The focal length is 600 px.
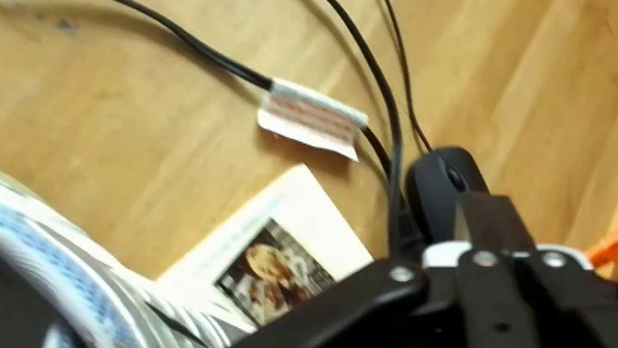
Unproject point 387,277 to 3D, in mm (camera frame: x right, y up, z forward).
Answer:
(15, -20, 116)

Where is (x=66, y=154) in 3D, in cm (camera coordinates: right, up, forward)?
(-11.5, 0.9, 30.2)

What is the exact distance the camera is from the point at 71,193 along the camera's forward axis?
0.990 ft

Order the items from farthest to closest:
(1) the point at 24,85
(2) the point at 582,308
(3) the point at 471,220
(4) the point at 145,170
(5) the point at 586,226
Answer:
(5) the point at 586,226, (4) the point at 145,170, (1) the point at 24,85, (3) the point at 471,220, (2) the point at 582,308

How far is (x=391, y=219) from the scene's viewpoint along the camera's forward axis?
37.8 cm

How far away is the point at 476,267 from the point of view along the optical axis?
12.1 cm

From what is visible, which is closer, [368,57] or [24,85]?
[24,85]

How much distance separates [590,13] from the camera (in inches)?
19.97

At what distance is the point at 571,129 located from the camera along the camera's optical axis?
19.03 inches

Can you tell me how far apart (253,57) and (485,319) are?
0.908 feet

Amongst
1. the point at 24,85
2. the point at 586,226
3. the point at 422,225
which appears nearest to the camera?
the point at 24,85

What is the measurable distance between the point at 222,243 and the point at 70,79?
109 mm

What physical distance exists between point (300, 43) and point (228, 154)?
0.083m

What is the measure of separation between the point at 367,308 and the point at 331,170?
10.28 inches

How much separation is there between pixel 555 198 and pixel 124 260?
33.0cm

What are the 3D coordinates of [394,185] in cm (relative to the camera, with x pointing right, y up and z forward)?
(5.5, -0.7, 38.2)

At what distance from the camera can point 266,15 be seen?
357 mm

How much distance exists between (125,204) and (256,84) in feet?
0.314

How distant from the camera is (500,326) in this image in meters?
0.094

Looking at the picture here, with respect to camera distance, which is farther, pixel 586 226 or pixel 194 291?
pixel 586 226

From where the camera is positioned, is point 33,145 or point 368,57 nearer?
point 33,145

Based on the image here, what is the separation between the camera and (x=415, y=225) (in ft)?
1.247

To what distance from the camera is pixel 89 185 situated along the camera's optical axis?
30.6cm
